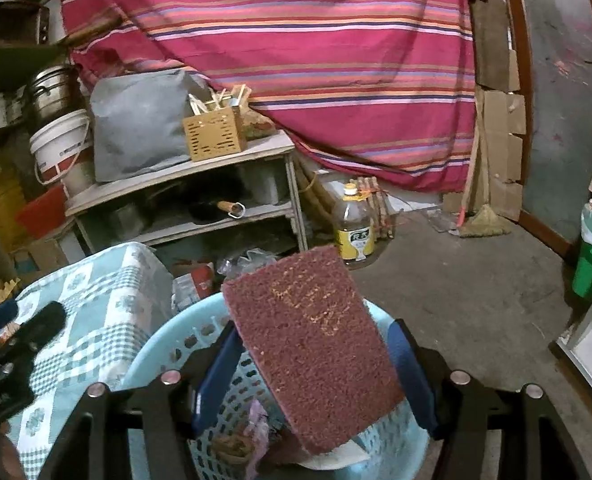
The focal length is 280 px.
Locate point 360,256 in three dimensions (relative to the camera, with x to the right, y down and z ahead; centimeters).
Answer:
(25.5, 6.4, 107.2)

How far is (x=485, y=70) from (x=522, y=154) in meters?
0.482

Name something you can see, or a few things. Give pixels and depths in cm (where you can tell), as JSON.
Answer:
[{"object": "light blue perforated basket", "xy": [161, 355], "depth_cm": 22.7}, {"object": "green checked cloth", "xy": [90, 315], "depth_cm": 30.7}, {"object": "green bin", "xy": [591, 266]}]

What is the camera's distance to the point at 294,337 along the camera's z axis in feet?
0.345

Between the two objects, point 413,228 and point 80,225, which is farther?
point 413,228

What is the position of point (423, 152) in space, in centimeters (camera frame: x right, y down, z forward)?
(58.8, -41.7, 114.3)

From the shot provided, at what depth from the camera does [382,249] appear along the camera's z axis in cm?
119.2

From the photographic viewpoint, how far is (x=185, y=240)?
0.996m

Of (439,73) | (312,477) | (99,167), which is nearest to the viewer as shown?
(312,477)

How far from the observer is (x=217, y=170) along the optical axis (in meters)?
0.919

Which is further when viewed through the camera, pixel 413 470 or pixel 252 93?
pixel 252 93

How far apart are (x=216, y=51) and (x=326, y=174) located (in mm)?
711

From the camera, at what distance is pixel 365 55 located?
89.8cm

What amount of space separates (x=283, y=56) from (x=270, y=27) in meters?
0.141

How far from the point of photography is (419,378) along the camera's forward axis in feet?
0.238

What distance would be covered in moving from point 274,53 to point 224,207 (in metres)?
0.641

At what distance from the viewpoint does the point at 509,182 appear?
112.8 cm

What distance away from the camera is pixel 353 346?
10.5 cm
